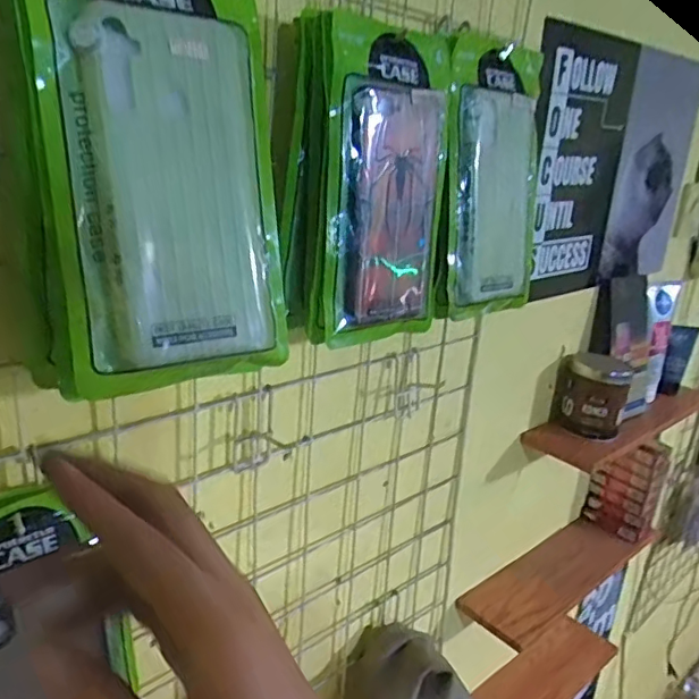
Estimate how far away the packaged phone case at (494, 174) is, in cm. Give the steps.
Edge pixels: (489, 35), (473, 315)
Actual size ≈ 22.5 cm
Size in pixels = √((489 - 473)² + (315 - 35)²) = 280 px
Focal length ≈ 640 px
Distance = focal length × actual size / size in pixels = 640 × 22.5 / 280 = 51.4 cm
